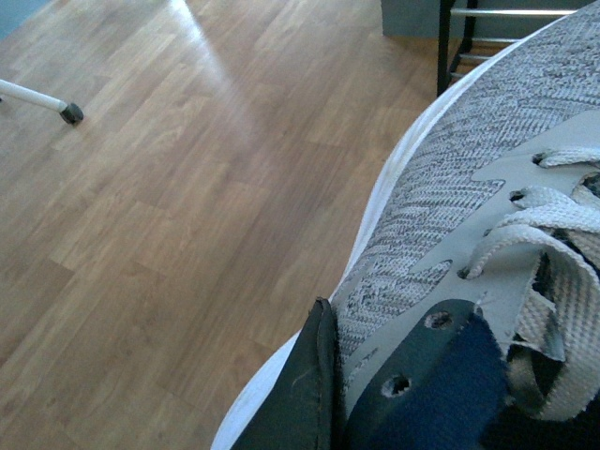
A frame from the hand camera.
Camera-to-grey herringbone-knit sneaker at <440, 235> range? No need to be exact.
4 inches
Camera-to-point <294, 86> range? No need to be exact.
37 inches
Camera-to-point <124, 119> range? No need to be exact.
42 inches
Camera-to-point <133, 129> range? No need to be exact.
41 inches
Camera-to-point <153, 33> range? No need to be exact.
53 inches
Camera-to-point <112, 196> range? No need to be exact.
35 inches
